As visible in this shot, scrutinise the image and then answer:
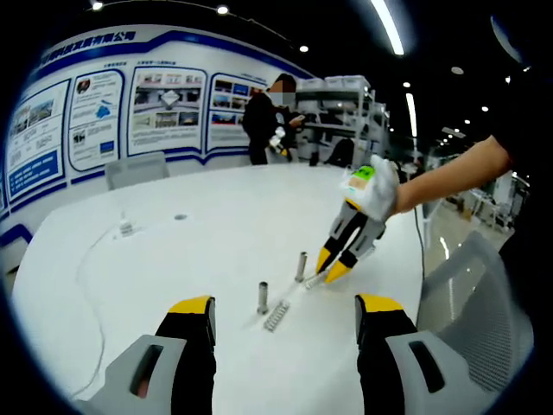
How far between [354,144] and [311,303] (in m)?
2.306

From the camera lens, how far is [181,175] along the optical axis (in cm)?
94.2

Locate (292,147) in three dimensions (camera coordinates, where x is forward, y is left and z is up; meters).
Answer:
(1.718, -0.103, 0.628)

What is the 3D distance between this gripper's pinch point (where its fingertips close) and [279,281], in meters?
0.196

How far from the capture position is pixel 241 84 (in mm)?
2105

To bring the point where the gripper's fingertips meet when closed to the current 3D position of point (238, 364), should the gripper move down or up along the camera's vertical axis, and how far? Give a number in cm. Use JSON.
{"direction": "down", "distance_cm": 12.1}

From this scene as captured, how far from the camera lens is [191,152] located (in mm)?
2003

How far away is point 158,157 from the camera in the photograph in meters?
0.929

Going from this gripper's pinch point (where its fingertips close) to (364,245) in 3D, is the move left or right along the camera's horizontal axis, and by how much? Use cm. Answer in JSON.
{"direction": "right", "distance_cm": 11.8}

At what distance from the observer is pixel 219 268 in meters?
0.314

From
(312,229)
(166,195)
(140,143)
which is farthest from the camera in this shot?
(140,143)

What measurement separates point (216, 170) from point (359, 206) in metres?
1.057

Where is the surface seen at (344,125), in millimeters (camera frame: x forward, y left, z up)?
(2079, -802, 1103)

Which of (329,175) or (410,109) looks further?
(410,109)

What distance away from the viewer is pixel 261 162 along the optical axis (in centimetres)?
161.7

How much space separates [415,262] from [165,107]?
2397mm

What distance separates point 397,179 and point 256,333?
10.52 inches

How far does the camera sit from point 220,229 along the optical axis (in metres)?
0.446

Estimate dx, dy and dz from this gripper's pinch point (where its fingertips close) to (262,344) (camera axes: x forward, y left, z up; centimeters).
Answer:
(7.2, 2.9, -11.0)

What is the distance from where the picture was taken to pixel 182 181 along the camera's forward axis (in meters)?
0.826

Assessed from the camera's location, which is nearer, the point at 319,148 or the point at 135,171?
the point at 135,171

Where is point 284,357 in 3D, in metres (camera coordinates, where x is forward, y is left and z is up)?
(0.172, -0.003, -0.178)

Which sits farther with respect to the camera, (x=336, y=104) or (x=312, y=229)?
(x=336, y=104)

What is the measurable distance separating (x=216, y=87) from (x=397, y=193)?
8.198ft

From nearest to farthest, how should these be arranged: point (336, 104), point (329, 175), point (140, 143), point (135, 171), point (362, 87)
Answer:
point (135, 171)
point (329, 175)
point (140, 143)
point (362, 87)
point (336, 104)

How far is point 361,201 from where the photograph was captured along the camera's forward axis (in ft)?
0.689

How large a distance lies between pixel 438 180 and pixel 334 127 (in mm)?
2249
